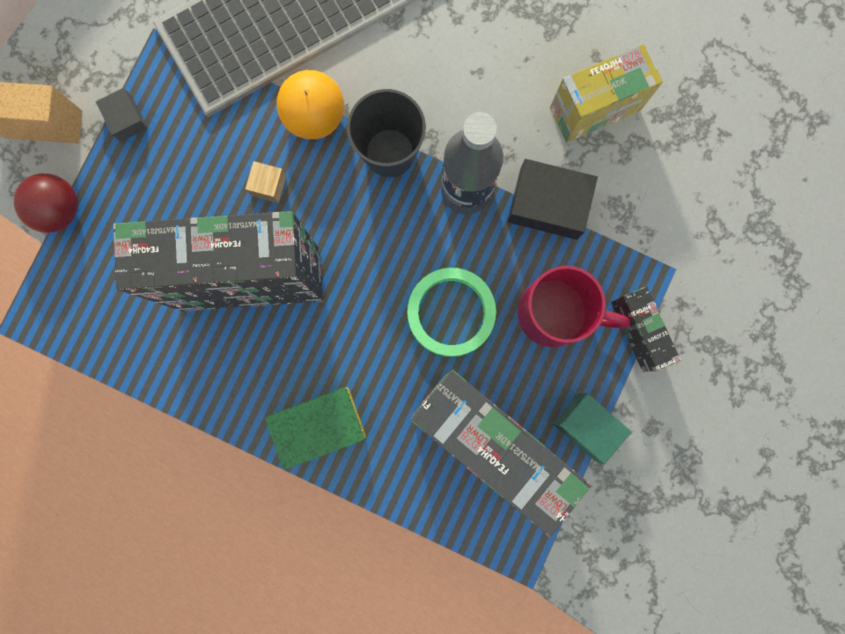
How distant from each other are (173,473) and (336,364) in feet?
2.48

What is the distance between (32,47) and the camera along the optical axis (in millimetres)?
1005

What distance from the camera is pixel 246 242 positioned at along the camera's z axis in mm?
770

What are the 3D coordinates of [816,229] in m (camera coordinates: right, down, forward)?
(0.459, -0.102, 0.986)

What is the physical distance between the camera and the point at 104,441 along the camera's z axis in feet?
5.23

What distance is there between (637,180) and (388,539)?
2.885ft

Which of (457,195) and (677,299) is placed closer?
(457,195)

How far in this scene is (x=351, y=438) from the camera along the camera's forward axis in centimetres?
93.2

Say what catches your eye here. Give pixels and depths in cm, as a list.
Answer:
- box (646,331): 91.1 cm
- cube (266,181): 95.7 cm

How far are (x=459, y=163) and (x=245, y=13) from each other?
1.178 feet

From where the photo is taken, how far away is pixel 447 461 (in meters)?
0.96

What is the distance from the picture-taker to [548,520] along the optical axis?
2.482 feet

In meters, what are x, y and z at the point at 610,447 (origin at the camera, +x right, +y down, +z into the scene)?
(0.202, 0.140, 0.908)

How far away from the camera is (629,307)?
0.91 m

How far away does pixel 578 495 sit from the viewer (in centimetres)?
75.8

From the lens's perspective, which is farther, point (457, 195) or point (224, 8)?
point (224, 8)

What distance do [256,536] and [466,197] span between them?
93.4cm

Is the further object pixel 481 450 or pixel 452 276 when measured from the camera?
pixel 452 276
